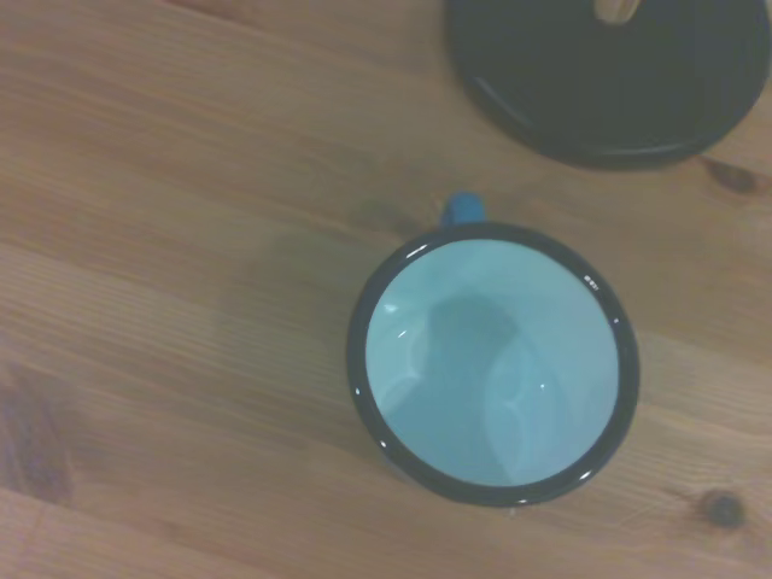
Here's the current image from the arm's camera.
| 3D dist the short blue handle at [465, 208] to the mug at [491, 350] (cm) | 7 |
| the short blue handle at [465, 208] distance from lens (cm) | 27 |
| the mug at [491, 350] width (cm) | 9 |
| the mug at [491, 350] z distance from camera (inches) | 12 |
